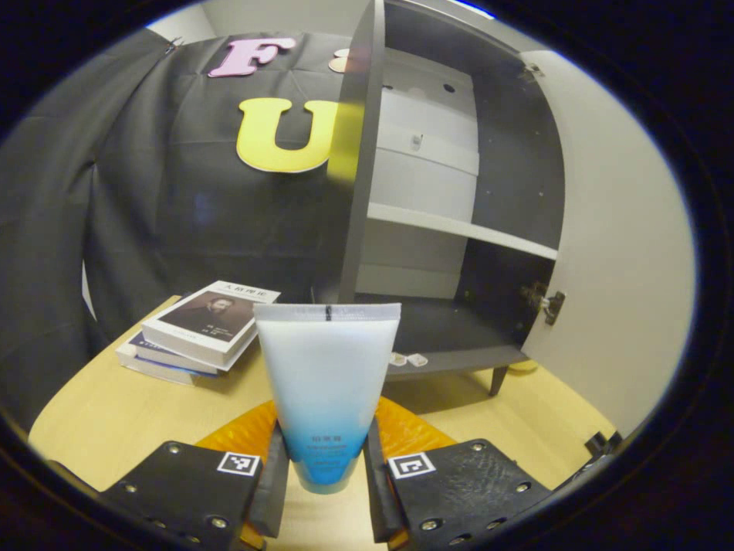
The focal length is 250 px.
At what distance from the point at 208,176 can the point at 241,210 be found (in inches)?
3.00

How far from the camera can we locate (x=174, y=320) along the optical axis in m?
0.14

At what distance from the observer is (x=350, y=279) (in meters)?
0.11

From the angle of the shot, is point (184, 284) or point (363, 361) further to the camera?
point (184, 284)

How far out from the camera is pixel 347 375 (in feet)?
0.27

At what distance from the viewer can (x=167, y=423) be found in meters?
0.10

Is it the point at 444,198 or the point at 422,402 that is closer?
the point at 422,402

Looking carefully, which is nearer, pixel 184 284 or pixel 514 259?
pixel 514 259

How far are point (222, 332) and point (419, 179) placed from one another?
0.24 m

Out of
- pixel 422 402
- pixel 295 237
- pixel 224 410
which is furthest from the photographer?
pixel 295 237

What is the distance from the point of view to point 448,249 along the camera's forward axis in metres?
0.26

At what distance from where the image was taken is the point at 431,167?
0.24 meters

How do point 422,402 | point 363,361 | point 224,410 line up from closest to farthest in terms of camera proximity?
point 363,361 → point 224,410 → point 422,402

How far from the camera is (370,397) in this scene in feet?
0.29

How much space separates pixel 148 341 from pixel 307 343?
154mm

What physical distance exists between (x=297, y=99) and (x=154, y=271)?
1.192ft

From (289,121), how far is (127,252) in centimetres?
32.4

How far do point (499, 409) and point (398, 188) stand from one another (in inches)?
10.55

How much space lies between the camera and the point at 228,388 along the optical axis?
0.16 m

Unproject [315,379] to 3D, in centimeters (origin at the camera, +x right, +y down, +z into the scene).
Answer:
(-1.7, 4.2, 7.9)

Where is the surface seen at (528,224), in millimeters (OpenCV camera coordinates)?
(151, -53, 189)

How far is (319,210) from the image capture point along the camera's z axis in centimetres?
30.6

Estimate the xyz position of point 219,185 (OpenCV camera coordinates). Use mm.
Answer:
(-187, -137, 261)
